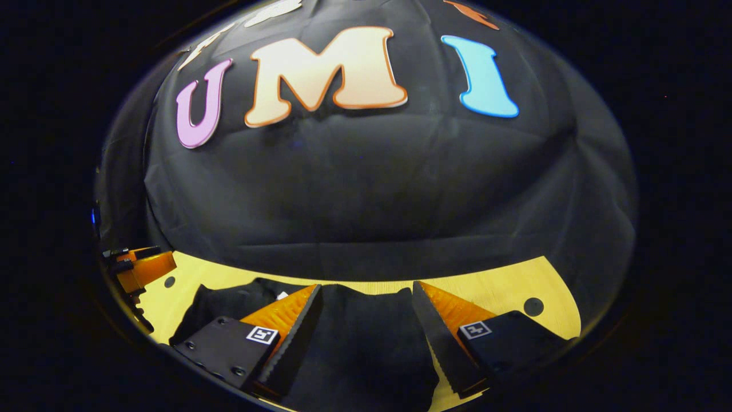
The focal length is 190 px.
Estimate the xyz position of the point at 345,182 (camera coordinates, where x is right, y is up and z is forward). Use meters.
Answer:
(-0.035, 0.102, 0.393)

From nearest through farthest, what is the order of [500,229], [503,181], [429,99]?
[429,99], [503,181], [500,229]

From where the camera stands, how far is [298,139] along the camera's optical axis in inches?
13.46

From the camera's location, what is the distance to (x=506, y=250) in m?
0.497

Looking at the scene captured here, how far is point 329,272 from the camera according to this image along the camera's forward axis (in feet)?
1.764

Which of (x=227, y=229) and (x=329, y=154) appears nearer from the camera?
(x=329, y=154)

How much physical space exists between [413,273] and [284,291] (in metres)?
0.386

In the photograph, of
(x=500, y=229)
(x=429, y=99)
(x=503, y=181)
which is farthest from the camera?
(x=500, y=229)

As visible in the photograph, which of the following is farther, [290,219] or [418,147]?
[290,219]

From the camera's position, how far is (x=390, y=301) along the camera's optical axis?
0.263 meters

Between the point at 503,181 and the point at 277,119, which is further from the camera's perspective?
the point at 503,181

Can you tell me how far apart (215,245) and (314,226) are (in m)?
0.410

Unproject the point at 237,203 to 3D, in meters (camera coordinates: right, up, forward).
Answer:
(-0.333, 0.063, 0.424)

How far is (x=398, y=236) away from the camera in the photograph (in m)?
0.468

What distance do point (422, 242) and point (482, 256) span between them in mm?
236

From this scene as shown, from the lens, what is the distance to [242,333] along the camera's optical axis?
0.061m

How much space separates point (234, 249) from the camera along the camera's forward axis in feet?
1.672

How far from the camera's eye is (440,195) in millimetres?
403

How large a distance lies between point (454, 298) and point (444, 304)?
0.036 feet

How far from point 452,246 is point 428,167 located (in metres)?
0.268

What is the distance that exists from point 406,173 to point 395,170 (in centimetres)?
2.5

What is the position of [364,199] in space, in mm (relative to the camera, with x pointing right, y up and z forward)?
(7, 62, 413)

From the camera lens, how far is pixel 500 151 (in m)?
0.324
